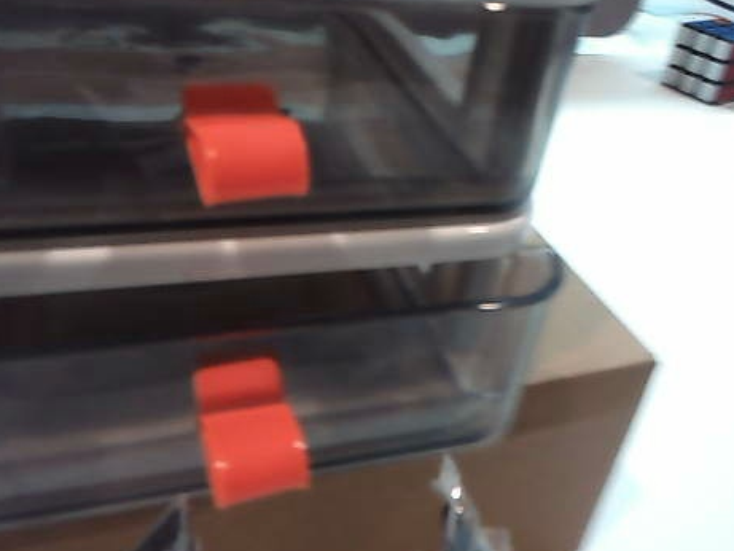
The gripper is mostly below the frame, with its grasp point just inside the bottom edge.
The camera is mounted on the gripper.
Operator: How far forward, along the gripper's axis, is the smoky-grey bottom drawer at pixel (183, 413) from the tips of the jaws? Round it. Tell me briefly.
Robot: 5 cm.
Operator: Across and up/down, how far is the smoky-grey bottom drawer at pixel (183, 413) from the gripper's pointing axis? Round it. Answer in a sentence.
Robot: It's 3 cm left and 2 cm down in the gripper's frame.
